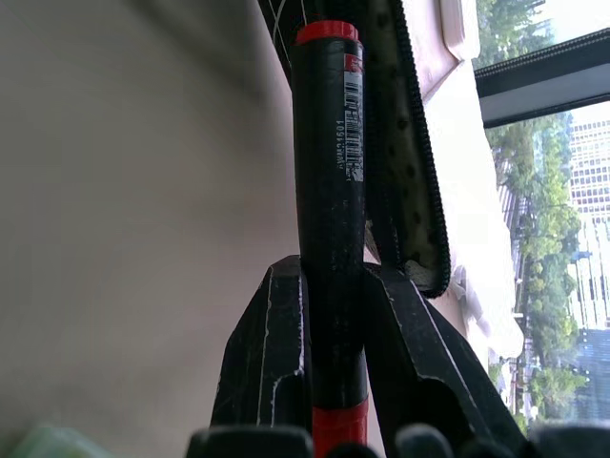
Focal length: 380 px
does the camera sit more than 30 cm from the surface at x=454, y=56 yes
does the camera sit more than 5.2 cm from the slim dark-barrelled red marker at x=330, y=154 yes
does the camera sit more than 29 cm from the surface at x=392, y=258 no
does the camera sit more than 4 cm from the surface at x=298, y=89 yes
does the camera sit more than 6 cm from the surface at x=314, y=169 yes
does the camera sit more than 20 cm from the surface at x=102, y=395 no
